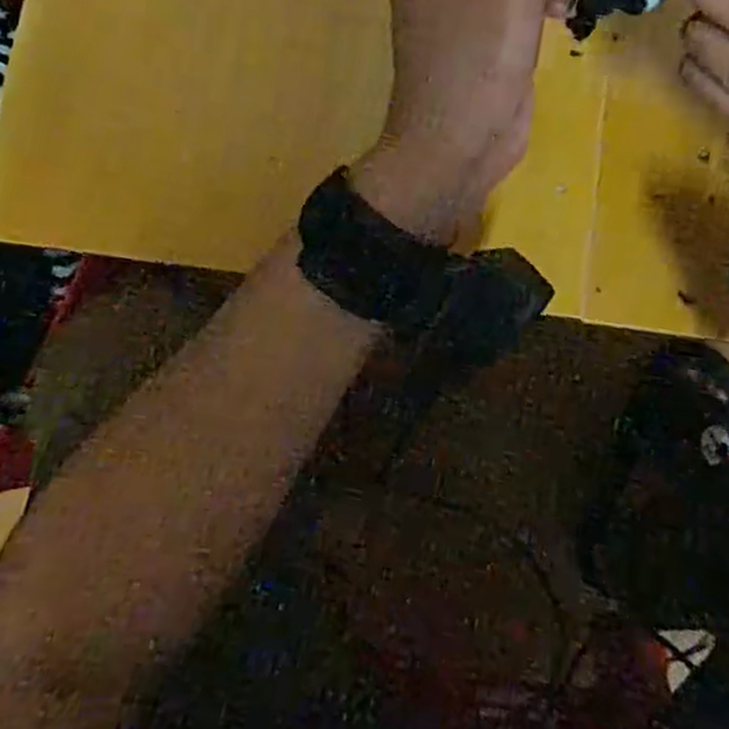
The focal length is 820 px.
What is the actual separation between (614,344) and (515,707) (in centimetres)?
14.6

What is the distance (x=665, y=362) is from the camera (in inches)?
13.07

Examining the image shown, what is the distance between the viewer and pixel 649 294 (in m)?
0.374

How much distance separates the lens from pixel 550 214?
37.7 cm

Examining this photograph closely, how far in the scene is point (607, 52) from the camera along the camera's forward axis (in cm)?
37.6

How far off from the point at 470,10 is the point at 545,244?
137 millimetres

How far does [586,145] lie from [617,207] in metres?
0.034

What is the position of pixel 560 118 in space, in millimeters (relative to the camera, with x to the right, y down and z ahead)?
(95, -120, 377)

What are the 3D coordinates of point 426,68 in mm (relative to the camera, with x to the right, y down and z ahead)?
(22, -106, 276)

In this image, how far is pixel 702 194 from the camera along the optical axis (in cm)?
37.2

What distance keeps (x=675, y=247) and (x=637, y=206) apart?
0.026m

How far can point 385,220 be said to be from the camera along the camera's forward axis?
0.293 metres

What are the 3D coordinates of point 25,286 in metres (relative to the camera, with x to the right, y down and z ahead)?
(-0.220, -0.056, 0.555)

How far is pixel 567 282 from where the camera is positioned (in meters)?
0.375

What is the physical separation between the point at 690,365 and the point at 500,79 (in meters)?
0.142

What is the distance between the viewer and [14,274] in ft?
1.804

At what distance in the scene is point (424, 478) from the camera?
34.7 centimetres
